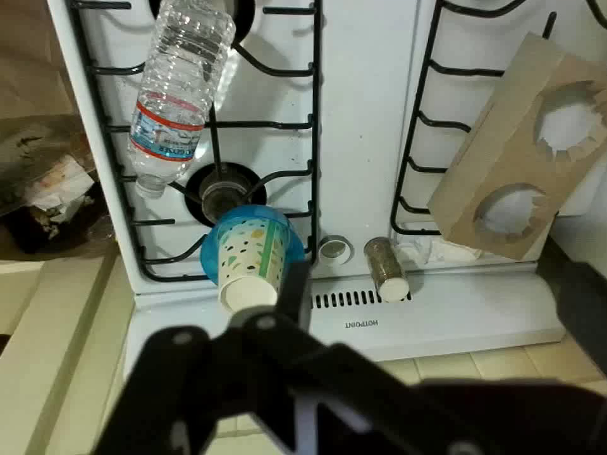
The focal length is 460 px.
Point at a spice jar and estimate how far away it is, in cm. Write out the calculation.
Location: (384, 265)
Edge pixels: (371, 275), (401, 265)
Size in pixels = √((401 - 371)² + (275 - 265)²) = 32 px
Physical size ≈ 4.0 cm
Depth = focal length × physical size / size in pixels = 460 × 4.0 / 32 = 57.5 cm
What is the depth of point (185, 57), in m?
0.40
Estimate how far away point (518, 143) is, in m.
0.45
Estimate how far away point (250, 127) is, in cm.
54.0
